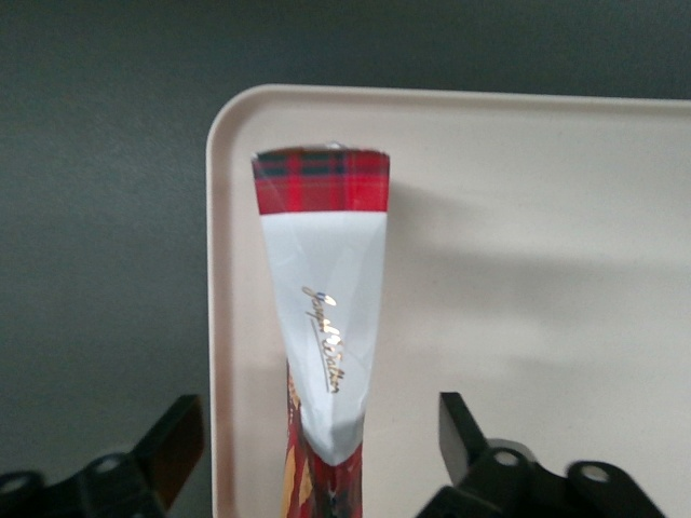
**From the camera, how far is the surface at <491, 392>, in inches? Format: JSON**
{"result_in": 9.1}

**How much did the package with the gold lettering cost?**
Can't tell from the photo

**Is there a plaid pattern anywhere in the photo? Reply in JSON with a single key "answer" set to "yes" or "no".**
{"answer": "yes"}

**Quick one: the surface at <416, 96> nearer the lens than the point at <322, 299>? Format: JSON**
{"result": false}

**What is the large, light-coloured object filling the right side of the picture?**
A cream tray

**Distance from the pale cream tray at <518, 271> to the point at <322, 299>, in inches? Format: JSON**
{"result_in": 5.8}

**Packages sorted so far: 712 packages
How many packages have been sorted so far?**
712 packages

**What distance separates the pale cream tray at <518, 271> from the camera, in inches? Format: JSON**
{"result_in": 8.9}

